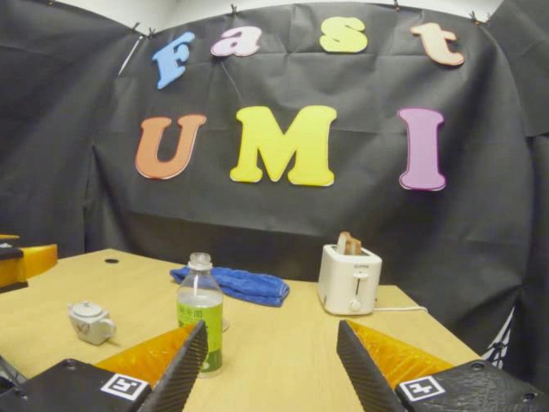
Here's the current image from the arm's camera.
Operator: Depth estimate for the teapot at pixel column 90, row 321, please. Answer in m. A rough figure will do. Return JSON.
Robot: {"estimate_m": 0.30}
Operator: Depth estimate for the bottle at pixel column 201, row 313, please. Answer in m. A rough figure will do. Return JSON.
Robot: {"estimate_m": 0.28}
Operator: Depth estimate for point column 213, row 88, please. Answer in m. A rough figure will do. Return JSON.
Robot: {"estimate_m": 0.98}
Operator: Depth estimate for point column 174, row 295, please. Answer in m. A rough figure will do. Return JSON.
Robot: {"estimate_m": 0.61}
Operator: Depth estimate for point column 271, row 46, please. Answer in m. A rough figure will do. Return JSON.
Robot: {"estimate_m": 0.92}
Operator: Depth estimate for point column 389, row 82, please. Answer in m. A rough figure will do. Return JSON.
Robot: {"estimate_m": 0.75}
